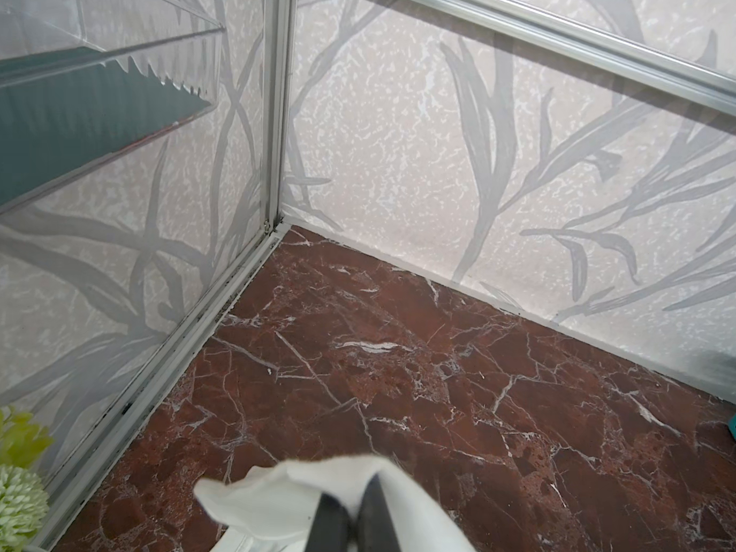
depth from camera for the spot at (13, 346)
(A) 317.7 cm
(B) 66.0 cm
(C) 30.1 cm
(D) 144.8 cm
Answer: C
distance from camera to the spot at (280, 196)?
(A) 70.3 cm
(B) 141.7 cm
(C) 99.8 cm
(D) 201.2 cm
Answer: A
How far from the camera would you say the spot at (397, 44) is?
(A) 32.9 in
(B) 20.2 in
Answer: B
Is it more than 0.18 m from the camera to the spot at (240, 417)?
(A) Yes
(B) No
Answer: A
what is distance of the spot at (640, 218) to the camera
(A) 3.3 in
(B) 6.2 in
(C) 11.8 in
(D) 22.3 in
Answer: D
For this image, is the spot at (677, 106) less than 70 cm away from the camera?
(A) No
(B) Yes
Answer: B
